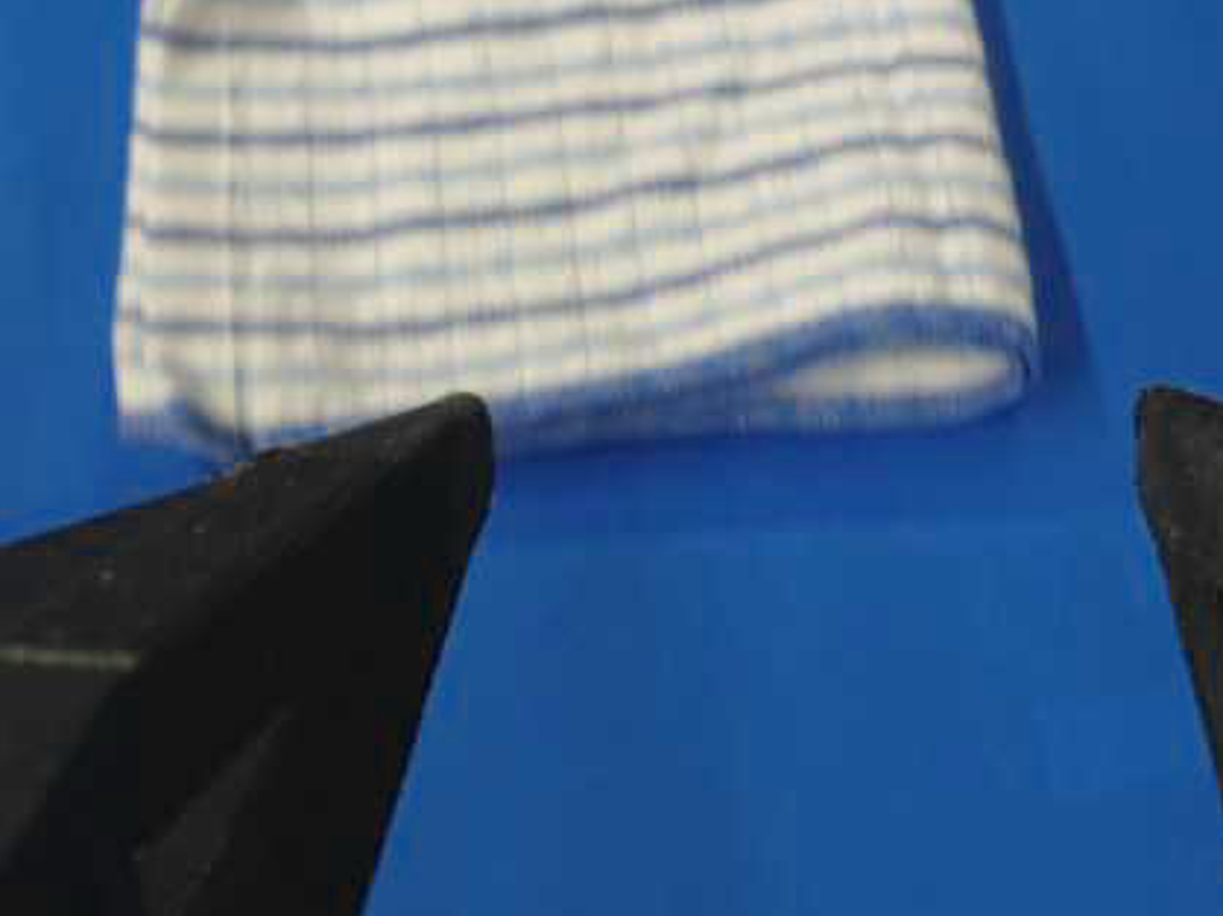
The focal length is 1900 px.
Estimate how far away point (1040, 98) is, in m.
0.42
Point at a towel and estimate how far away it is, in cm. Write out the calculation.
Location: (566, 168)
Edge pixels: (127, 199), (1010, 163)
Span in pixels = √((1010 - 127)² + (199 - 163)²) = 884 px
Real span ≈ 17.9 cm
Distance from the camera = focal length × real span / span in pixels = 1900 × 17.9 / 884 = 38.5 cm
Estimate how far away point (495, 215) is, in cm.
38.9
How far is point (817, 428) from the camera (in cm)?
36.6
